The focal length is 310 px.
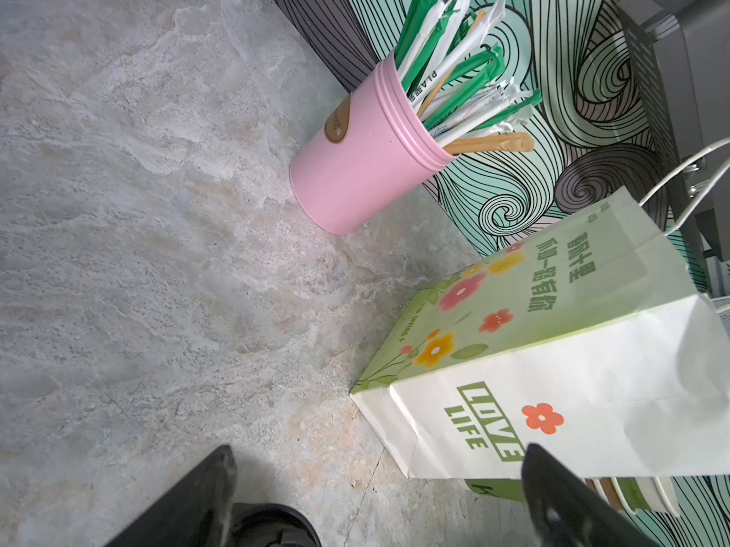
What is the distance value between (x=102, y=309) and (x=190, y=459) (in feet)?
0.338

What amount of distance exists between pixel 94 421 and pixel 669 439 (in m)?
0.329

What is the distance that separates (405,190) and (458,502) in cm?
34.7

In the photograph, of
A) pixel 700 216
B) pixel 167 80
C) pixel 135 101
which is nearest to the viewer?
pixel 135 101

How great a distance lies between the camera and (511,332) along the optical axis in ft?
0.691

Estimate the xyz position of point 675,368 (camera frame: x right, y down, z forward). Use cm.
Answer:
(16.6, 4.8, 15.5)

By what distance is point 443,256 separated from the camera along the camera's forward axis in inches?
21.59

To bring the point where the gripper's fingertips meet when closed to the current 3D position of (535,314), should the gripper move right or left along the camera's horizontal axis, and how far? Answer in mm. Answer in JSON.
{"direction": "right", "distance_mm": 116}

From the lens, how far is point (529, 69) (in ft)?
1.571

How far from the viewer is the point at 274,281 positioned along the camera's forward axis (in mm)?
286

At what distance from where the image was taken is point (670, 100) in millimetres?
334

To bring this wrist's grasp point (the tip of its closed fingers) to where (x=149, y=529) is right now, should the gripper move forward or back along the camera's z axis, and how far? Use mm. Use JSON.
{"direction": "back", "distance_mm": 31}

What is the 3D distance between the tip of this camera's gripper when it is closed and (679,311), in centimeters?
16.4

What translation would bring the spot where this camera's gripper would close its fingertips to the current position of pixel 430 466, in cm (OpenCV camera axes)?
(5.8, 12.1, 19.3)

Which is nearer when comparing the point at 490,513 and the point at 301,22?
the point at 490,513

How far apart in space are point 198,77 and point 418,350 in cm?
32.0

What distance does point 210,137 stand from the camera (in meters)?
0.290

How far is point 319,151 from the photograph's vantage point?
309mm

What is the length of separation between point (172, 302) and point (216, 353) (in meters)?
0.045

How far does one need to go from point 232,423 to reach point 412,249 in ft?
1.103

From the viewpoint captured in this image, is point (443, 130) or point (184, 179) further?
point (443, 130)

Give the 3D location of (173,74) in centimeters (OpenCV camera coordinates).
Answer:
(-17.0, -16.6, 28.6)

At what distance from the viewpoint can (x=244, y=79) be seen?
0.346 meters

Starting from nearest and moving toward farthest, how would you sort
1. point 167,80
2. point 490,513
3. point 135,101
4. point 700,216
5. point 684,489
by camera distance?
point 135,101, point 167,80, point 490,513, point 700,216, point 684,489

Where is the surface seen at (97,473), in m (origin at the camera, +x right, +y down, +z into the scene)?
(-0.144, 0.101, 0.171)

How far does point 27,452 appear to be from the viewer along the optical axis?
0.157 metres
